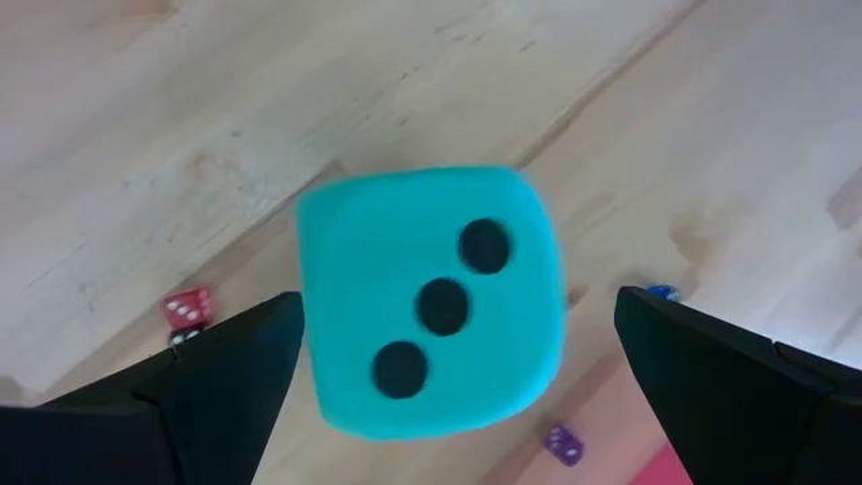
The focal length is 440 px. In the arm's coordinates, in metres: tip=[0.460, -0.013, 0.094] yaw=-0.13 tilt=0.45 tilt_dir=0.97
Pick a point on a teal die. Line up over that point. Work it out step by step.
Teal die: pixel (428, 253)
Spot straight below the gripper: (452, 307)
Gap right in the picture ≈ -0.007 m
Gap up in the picture ≈ 0.016 m
Picture right, in the arm's axes = (cos(yaw), sin(yaw)) = (cos(-0.13), sin(-0.13)) = (0.992, -0.130)
Picture up, in the arm's axes = (-sin(yaw), cos(yaw)) = (0.130, 0.992)
Move = gap right * picture right + gap up * picture up = -0.007 * (0.992, -0.130) + 0.016 * (0.130, 0.992) = (-0.005, 0.017) m
Target = tip + move = (0.460, -0.013) + (-0.005, 0.017) = (0.455, 0.004) m
Distance to move = sqrt((-0.005)^2 + 0.017^2) = 0.018 m
Already lined up (within 0.02 m)? 0.018 < 0.02, so yes
